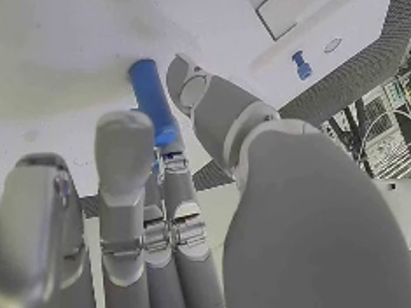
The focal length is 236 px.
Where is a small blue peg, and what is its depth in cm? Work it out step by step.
Pixel: (153, 100)
Edges: (138, 60), (168, 146)
Size in the image = √((168 − 138)² + (146 − 60)²) = 91 px
Physical size ≈ 4.6 cm
Depth = focal length × physical size ÷ size in the image = 236 × 4.6 ÷ 91 = 11.9 cm
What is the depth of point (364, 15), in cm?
20.2
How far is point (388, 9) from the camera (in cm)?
21.9
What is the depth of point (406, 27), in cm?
28.8
